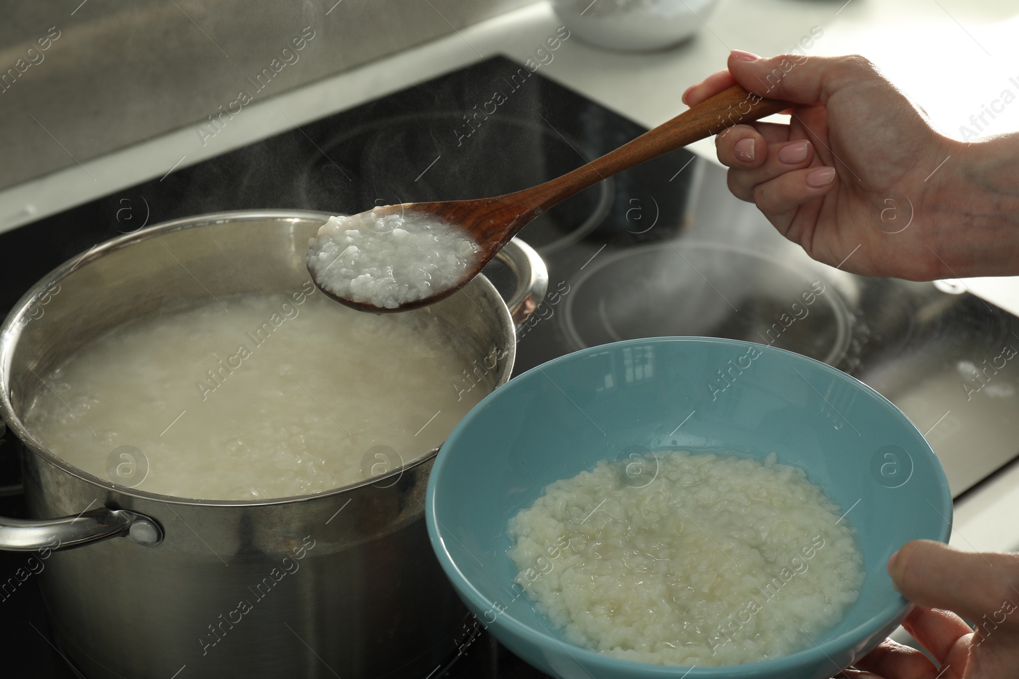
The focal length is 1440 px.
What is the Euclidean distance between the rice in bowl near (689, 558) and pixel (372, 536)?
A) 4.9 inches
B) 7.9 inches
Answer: A
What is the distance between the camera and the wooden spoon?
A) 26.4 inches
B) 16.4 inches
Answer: A
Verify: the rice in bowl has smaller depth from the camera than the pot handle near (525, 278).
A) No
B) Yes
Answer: B
